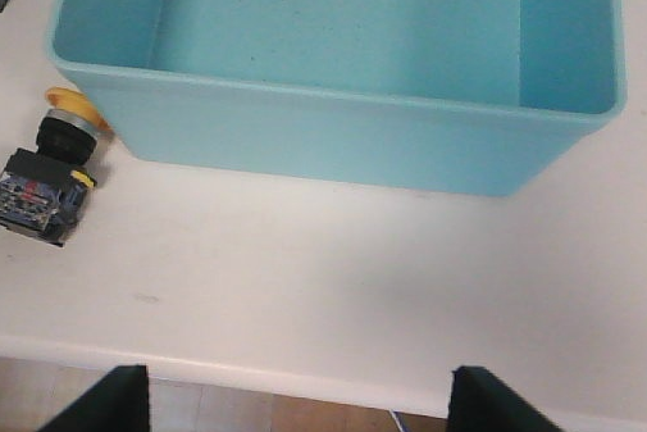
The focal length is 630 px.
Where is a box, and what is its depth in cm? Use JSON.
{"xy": [434, 78], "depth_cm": 37.4}
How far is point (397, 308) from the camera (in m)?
0.34
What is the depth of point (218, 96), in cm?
27.3
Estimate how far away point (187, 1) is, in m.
0.39
